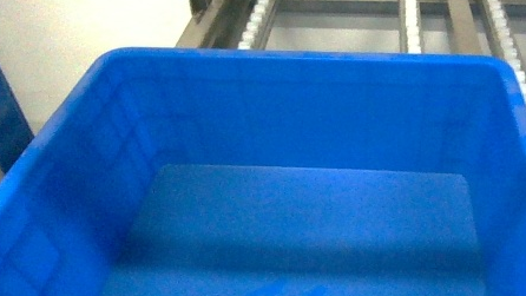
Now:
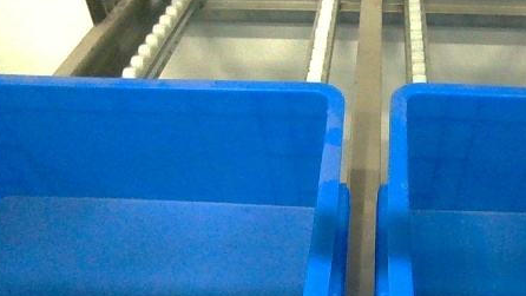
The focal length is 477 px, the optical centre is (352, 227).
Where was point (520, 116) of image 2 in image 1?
out of view
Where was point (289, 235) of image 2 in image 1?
[436, 197]
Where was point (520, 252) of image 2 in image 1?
out of view
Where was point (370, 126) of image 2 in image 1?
hidden
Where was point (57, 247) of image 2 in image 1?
[225, 208]
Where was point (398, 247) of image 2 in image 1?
out of view
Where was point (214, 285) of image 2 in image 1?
[378, 240]
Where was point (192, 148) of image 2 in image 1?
[358, 116]
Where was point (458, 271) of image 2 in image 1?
out of view
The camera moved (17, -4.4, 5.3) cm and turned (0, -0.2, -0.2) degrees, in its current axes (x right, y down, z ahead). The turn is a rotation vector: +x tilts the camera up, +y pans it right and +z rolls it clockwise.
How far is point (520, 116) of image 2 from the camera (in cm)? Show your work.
Same point in image 1: out of view, so can't triangulate
Depth: about 43.3 cm
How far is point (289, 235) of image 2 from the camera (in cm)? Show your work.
Same point in image 1: (436, 197)
Lens distortion: small
With the camera's turn undone = (436, 197) rotated by (0, 0.2, 0.2) degrees = (438, 197)
Shift in x = 438 - 289 = 149 px
Pixels from centre = 438 - 352 = 86 px
Depth = (focal length * move right - pixels from centre * move ahead) / shift = (477 * 17 - 86 * 5.3) / 149 = (8109 - 455.8) / 149 = 7653.2 / 149 = 51.4 cm
